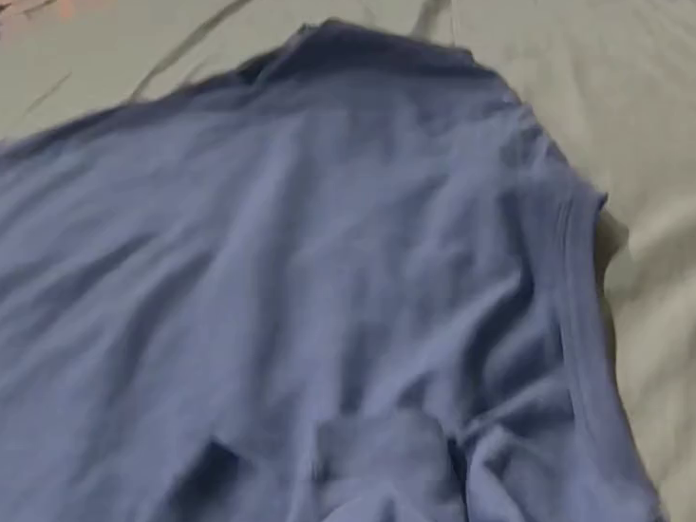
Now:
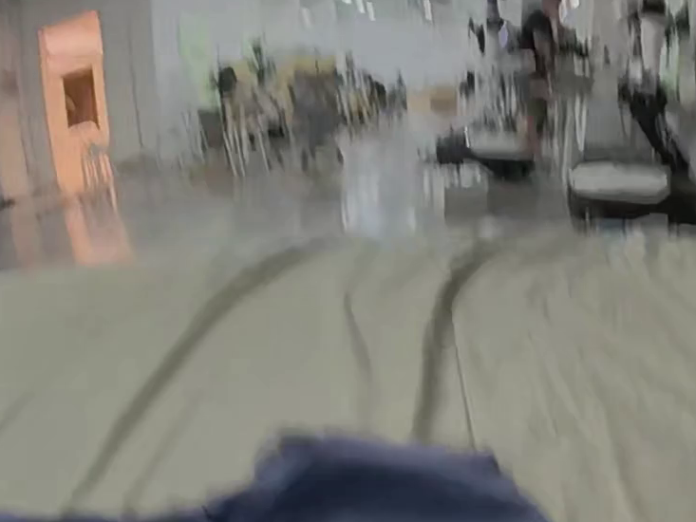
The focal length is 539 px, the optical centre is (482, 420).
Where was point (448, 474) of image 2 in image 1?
[431, 45]
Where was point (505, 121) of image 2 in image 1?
out of view
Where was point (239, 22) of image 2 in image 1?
out of view
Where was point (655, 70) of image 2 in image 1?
out of view
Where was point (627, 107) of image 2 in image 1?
out of view
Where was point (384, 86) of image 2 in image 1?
out of view
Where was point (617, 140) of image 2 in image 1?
out of view
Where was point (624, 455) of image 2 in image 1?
[580, 67]
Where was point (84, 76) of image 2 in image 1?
out of view
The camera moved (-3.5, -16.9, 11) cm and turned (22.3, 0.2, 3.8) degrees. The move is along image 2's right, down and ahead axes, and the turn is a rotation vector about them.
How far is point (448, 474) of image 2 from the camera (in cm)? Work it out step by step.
Match in image 1: (431, 45)
Lens distortion: too large to triangulate
Depth by eye ≈ 33.6 cm
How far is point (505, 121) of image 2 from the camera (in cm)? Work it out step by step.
Match in image 1: out of view, so can't triangulate
Depth by eye ≈ 368.2 cm
